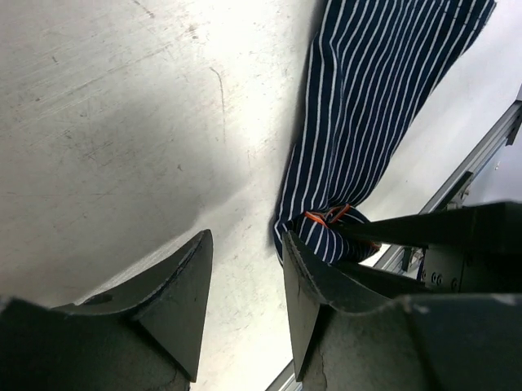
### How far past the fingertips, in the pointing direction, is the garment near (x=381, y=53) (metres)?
0.10 m ahead.

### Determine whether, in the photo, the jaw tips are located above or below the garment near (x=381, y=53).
The jaw tips appear below the garment near (x=381, y=53) in the photo.

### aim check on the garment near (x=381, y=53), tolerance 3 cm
no

